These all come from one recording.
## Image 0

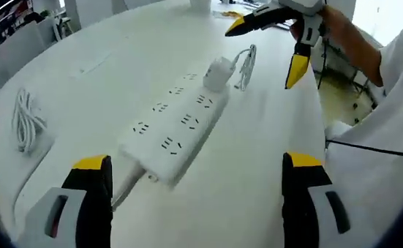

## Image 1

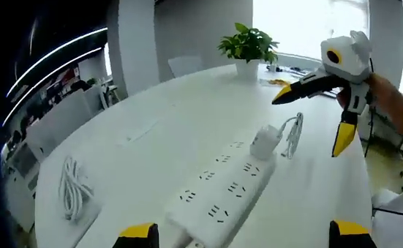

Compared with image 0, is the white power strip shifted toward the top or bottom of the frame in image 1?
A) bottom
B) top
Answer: A
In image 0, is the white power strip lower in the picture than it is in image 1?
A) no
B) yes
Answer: A
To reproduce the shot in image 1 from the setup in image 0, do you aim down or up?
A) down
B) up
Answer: B
